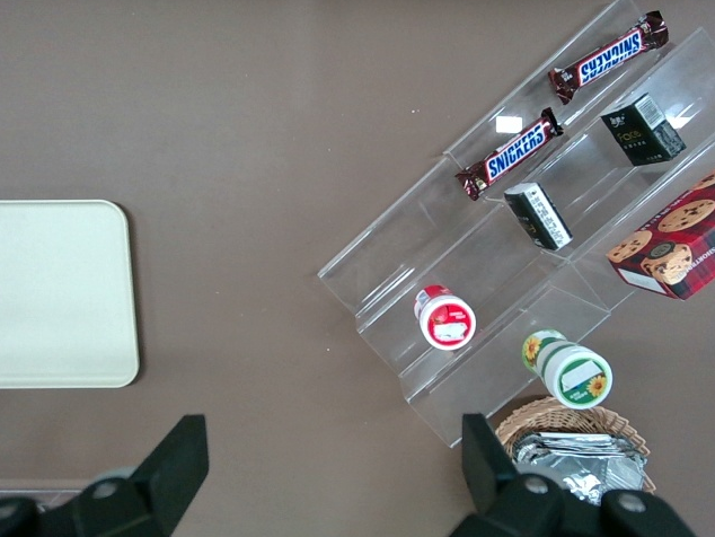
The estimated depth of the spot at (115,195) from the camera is 59.0 centimetres.
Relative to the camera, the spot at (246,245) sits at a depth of 59.6 centimetres.
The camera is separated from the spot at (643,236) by 40.9 centimetres.
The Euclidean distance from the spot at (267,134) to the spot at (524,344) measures 39.8 centimetres.
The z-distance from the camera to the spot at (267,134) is 57.3 centimetres.
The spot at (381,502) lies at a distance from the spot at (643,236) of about 49.3 centimetres.
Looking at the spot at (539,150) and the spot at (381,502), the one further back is the spot at (381,502).
